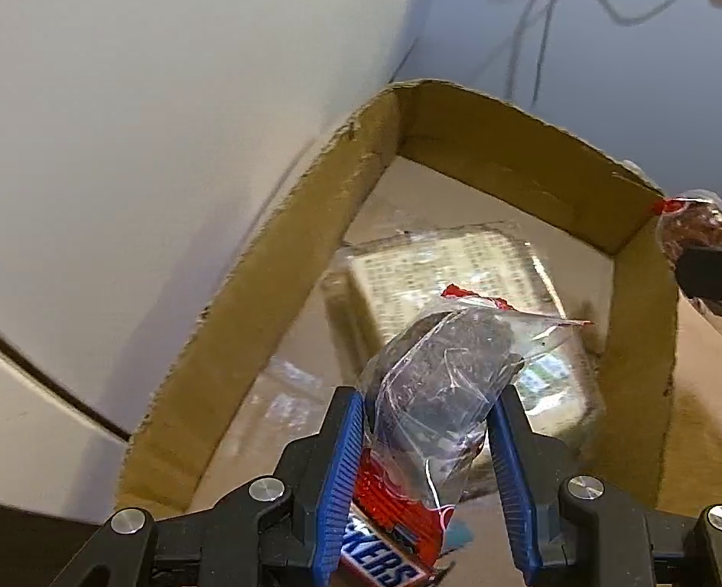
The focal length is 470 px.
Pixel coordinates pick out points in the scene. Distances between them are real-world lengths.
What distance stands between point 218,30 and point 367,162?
0.114 m

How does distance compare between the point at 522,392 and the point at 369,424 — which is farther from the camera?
the point at 522,392

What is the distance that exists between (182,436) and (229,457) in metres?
0.035

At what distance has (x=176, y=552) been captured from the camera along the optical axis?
0.071 metres

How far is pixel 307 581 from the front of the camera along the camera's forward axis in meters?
0.070

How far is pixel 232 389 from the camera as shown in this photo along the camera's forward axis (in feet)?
0.609

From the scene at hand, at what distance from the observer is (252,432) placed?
7.62 inches

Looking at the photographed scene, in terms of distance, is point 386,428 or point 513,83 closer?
point 386,428

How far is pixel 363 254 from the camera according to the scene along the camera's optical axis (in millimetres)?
208

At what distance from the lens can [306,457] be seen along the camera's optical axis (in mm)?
96

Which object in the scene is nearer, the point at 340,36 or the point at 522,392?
the point at 522,392

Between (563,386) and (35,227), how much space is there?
198mm

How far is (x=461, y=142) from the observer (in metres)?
0.263

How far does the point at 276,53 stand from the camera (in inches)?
8.47

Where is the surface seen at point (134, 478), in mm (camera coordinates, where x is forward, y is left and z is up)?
(131, 75, -59)

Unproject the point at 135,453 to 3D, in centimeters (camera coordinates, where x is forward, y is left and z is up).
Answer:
(13.0, 7.3, -5.0)

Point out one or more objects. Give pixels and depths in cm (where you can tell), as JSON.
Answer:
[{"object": "clear-wrapped pale bread block", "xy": [458, 275]}, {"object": "open brown cardboard box", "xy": [645, 306], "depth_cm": 20.6}]

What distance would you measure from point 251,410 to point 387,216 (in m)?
0.127
